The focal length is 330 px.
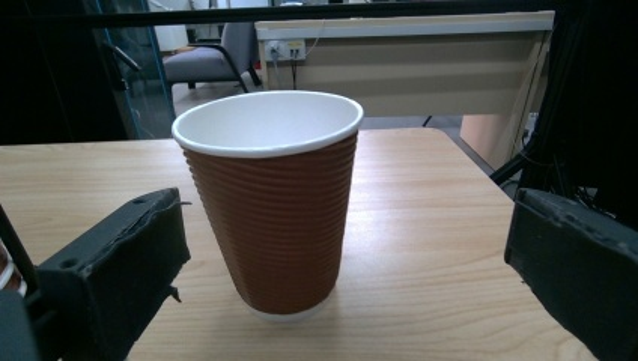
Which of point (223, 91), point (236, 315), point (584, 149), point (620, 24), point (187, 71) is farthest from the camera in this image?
point (223, 91)

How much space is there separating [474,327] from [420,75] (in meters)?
1.439

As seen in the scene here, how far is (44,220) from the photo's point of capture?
279 mm

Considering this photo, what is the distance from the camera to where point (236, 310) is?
19.0 cm

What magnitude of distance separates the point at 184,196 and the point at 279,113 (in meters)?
0.162

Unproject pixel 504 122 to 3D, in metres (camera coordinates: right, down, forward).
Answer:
(0.924, -0.285, 1.611)

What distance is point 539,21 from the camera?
1316mm

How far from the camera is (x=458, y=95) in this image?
1.495 meters

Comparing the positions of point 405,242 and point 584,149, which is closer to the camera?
point 405,242

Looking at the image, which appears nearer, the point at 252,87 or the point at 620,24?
the point at 620,24

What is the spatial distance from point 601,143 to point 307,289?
138.1cm

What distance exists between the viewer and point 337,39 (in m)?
1.371

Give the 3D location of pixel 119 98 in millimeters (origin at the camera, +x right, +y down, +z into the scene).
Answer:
(-833, -343, 1364)

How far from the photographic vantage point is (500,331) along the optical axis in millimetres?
171

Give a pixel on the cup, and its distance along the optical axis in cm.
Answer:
(273, 203), 13.3 cm

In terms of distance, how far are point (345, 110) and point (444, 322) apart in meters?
0.126

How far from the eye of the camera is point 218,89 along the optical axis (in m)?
3.513

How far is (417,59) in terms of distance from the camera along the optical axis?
4.661 feet
